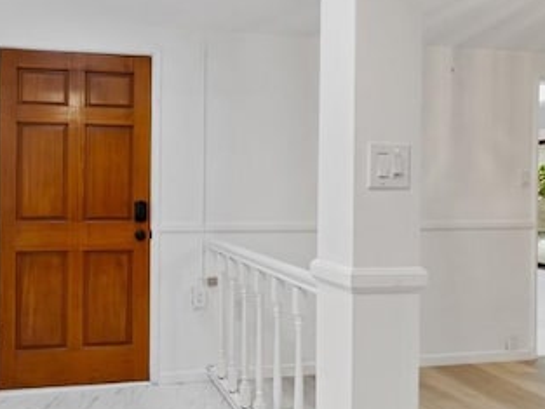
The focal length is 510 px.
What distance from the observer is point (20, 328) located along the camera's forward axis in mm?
2726

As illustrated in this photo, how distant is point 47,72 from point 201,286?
1.55 meters

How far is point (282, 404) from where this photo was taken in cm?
287

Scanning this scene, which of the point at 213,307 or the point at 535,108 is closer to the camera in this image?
the point at 213,307

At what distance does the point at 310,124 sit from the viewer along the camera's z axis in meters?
3.42

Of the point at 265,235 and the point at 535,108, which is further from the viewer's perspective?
the point at 535,108

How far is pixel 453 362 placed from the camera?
151 inches

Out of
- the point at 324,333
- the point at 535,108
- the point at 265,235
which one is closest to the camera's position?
the point at 324,333

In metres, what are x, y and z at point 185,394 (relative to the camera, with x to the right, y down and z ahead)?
(-0.51, 1.08, 2.91)

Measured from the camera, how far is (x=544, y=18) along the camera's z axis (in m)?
3.42

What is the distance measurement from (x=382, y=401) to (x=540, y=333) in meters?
3.83

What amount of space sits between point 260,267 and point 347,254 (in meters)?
0.98

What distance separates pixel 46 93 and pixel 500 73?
10.00 ft

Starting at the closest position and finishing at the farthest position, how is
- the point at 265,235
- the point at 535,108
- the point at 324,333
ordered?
the point at 324,333, the point at 265,235, the point at 535,108

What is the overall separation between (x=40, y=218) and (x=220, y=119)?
1.23 m

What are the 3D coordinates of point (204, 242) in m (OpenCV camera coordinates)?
(-0.43, 0.23, 3.12)

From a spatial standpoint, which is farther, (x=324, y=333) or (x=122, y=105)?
(x=122, y=105)

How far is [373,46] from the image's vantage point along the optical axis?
4.91ft

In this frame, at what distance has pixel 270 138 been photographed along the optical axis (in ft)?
10.9

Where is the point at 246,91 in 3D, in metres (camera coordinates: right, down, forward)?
(-0.18, -0.71, 3.22)

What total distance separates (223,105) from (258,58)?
38cm

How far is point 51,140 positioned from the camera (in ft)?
9.06

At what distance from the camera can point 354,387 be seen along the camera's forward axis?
1500 mm
